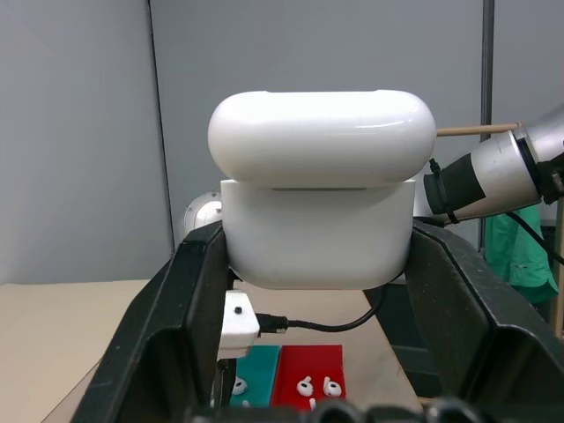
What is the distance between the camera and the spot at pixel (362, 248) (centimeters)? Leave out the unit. 8.8
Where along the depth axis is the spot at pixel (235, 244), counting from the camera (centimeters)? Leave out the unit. 8.9
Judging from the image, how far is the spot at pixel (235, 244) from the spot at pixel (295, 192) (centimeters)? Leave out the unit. 2.1
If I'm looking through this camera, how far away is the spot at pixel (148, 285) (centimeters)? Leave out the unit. 6.7
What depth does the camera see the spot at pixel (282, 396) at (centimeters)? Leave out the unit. 34.9
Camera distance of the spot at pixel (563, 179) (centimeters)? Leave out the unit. 25.6
